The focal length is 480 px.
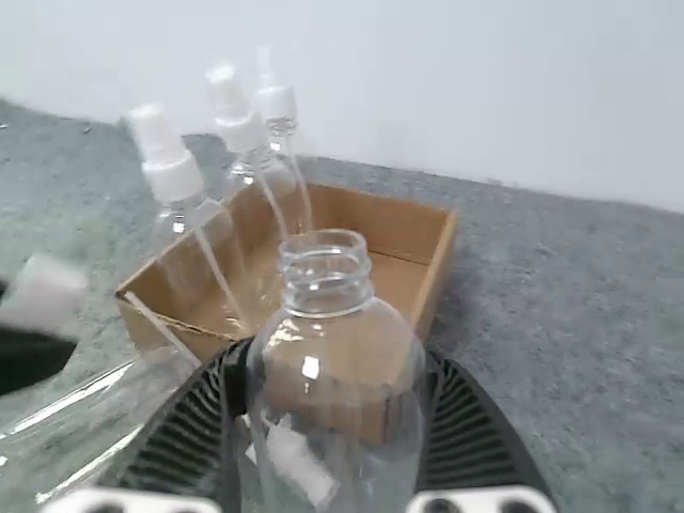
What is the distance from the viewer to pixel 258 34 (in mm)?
457

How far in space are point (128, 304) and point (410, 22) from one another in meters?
0.317

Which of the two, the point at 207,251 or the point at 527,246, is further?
the point at 527,246

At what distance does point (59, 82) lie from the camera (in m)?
0.570

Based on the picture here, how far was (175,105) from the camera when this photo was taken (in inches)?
21.01

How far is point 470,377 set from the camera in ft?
0.357

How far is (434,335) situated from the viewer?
30.5cm

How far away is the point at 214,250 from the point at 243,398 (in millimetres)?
143

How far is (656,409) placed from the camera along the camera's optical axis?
0.857 feet

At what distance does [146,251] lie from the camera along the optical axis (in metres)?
0.373

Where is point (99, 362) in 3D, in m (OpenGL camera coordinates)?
(-0.148, -0.062, -0.284)

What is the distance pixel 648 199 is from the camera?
0.427 metres

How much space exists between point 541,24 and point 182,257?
323mm

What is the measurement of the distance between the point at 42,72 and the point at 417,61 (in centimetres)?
45.0

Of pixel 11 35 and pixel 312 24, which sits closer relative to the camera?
pixel 312 24

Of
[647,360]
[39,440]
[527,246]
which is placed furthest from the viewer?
[527,246]

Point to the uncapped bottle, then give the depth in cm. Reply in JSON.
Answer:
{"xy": [327, 320], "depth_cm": 10.7}

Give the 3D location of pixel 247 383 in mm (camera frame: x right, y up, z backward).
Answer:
(-25, -30, -114)
